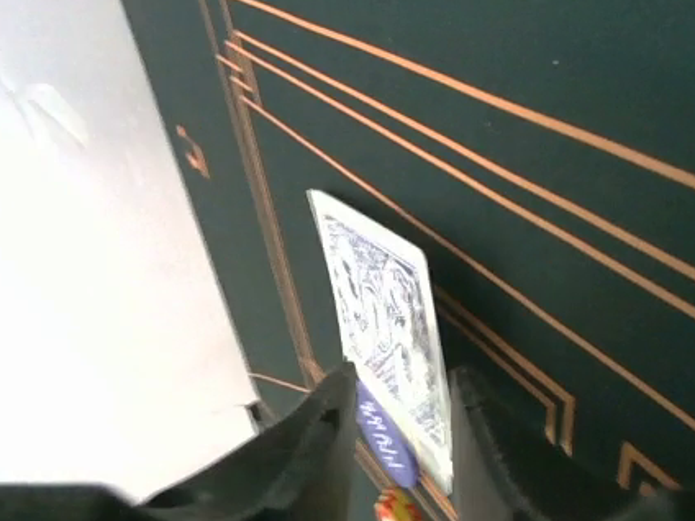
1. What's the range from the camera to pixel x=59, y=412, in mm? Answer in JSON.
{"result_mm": 586}
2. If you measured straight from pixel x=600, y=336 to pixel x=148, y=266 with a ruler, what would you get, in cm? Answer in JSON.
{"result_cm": 49}
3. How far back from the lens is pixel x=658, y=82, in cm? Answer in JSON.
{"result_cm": 8}
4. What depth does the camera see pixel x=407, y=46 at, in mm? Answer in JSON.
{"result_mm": 130}
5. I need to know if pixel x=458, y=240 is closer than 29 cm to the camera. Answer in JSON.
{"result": true}
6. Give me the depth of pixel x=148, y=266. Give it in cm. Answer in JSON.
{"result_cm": 55}
